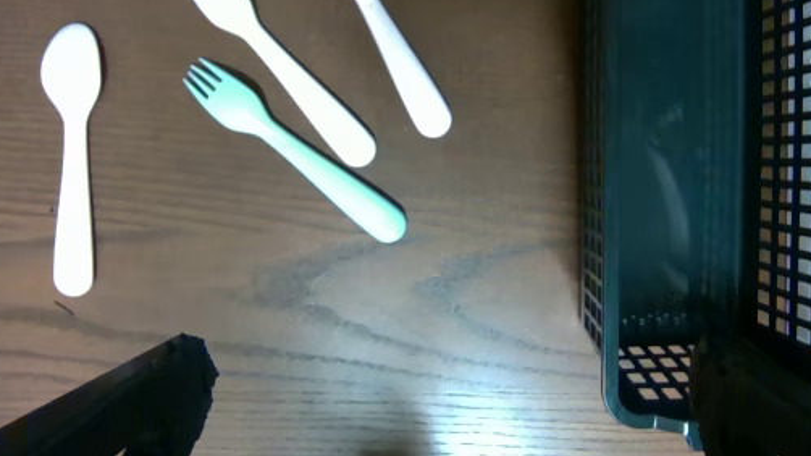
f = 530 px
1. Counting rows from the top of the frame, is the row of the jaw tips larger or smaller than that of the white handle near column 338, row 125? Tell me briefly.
The row number is larger for the jaw tips.
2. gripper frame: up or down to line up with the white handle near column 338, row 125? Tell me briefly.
You'd move down.
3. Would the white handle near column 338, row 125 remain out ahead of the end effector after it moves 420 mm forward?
No.
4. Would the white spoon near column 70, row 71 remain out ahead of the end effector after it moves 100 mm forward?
Yes.
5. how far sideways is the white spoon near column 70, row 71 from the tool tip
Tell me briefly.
Approximately 220 mm left.
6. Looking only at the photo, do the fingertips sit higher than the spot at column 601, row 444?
Yes.
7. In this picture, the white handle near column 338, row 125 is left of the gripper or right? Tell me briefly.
Looks like left.
